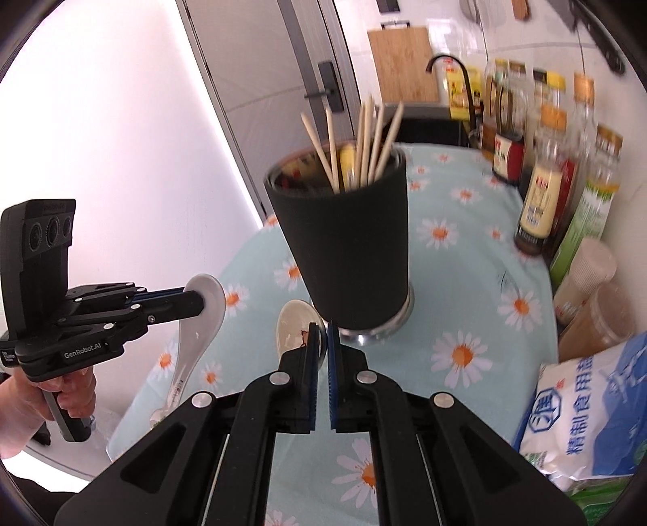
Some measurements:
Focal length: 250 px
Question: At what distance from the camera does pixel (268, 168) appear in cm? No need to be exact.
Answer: Approximately 148 cm

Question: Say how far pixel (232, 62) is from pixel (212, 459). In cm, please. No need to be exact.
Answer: Approximately 159 cm

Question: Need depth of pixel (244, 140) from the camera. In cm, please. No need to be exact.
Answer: Approximately 137 cm

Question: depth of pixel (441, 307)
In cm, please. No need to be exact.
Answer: Approximately 24 cm

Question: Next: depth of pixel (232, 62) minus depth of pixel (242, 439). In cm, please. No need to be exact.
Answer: Approximately 92 cm

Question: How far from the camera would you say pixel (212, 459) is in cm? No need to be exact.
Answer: Approximately 5 cm

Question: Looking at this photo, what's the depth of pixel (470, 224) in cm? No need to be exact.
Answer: Approximately 32 cm

